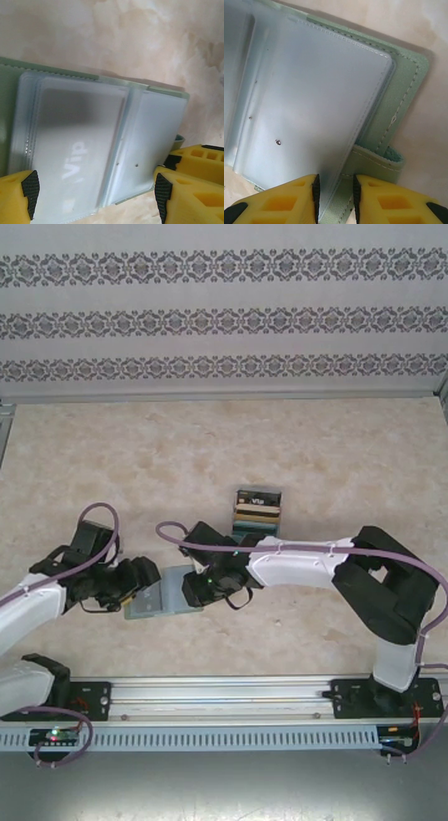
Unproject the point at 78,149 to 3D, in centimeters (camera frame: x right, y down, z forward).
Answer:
(-2.0, 2.3, 11.0)

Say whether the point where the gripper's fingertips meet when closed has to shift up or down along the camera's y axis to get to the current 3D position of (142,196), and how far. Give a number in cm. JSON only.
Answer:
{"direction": "down", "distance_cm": 5.2}

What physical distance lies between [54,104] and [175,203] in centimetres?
7.1

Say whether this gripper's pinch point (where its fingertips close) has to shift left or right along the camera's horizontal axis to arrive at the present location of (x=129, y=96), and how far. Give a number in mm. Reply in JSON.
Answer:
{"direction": "right", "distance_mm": 19}

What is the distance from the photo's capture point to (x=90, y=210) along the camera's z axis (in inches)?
5.51

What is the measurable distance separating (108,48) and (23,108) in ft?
0.199

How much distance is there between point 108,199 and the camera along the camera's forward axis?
0.149m

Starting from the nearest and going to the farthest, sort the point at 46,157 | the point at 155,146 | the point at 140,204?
the point at 46,157 < the point at 155,146 < the point at 140,204

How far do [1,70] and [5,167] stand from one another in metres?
0.050

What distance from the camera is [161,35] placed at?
13.6cm

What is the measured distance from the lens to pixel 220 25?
7.09 inches

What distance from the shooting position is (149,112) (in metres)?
0.142

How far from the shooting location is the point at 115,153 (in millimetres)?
132

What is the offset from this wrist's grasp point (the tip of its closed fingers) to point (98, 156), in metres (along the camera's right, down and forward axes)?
(-0.002, -0.006, 0.029)

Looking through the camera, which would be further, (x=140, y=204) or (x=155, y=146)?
(x=140, y=204)

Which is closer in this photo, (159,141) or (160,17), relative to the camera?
(160,17)

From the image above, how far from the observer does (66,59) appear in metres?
0.097

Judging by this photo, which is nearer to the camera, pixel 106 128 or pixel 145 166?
pixel 106 128

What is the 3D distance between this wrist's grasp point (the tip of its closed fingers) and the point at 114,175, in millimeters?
51

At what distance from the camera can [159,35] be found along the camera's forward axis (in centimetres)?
13.5

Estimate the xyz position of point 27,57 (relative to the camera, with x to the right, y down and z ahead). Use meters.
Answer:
(-0.040, -0.026, 0.084)

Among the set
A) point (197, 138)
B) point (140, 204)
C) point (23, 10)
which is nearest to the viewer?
point (23, 10)

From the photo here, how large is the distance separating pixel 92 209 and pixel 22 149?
83 millimetres

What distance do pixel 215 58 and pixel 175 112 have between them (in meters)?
0.079

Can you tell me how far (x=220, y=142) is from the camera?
11.09 inches

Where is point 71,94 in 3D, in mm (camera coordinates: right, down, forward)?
(-22, -10, 97)

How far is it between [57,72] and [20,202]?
0.063 m
